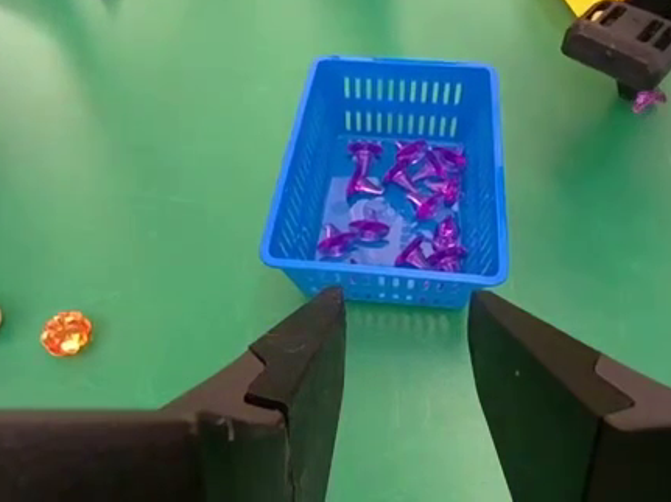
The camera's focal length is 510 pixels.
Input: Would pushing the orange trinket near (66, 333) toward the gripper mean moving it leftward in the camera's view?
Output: No
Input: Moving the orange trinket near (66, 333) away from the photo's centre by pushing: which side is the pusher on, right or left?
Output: Right
